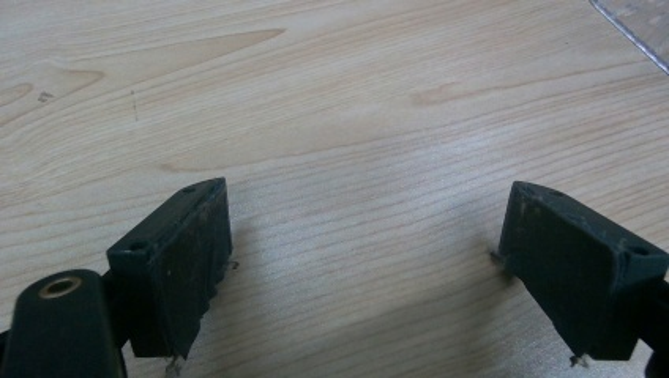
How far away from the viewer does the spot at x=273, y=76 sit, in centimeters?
About 13.2 centimeters
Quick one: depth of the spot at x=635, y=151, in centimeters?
About 11.8 centimeters
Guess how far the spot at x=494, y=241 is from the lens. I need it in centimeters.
About 10.3 centimeters
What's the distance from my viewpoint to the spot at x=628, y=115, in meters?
About 0.126 meters
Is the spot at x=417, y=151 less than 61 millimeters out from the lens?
No
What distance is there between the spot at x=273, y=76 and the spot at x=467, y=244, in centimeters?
About 9.2 centimeters
